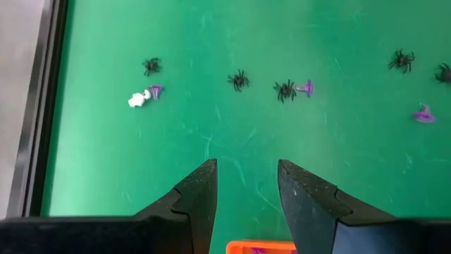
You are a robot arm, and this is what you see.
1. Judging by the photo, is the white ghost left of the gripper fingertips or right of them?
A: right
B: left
B
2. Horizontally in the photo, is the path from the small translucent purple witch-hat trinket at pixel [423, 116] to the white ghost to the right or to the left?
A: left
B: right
A
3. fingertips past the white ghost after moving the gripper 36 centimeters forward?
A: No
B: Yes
B
